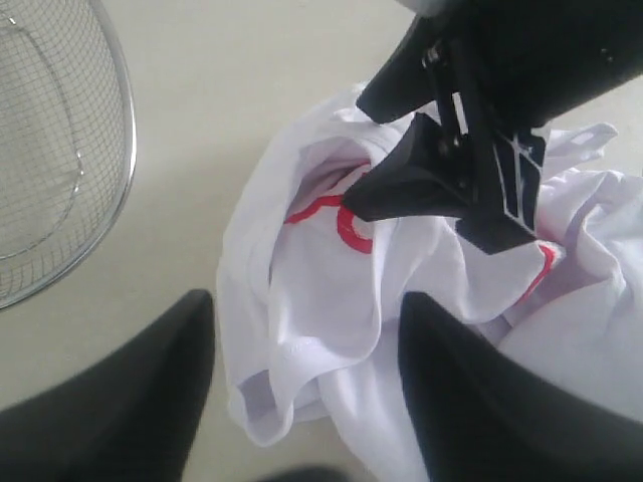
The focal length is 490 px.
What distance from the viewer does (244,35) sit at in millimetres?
406

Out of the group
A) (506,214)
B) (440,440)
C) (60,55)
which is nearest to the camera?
(440,440)

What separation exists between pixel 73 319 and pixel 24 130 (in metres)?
0.135

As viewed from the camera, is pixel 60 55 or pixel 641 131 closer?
pixel 60 55

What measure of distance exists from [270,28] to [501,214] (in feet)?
1.018

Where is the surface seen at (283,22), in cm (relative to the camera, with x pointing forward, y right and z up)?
(41.6, -3.0, 16.4)

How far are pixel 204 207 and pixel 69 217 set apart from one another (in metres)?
0.087

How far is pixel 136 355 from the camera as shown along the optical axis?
8.3 cm

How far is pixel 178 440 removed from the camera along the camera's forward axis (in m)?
0.094

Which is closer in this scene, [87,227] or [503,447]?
[503,447]

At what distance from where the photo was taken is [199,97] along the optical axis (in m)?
0.381

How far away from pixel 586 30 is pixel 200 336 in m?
0.138

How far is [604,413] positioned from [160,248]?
1.030 feet

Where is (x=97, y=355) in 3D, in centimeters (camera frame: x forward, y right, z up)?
(31.9, -14.2, -8.8)

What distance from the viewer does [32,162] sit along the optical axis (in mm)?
338

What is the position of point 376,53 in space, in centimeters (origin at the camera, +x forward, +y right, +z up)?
(42.0, 4.8, 14.0)

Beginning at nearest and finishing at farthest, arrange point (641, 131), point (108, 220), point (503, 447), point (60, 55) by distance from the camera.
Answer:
1. point (503, 447)
2. point (108, 220)
3. point (60, 55)
4. point (641, 131)

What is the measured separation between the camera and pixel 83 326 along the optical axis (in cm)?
32.3

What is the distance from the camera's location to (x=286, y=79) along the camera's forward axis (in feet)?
1.309

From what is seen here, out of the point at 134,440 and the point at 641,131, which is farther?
the point at 641,131

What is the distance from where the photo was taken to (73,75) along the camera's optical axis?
34.8 centimetres

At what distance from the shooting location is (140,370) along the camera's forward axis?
3.07 inches

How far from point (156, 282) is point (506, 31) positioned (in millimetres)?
266
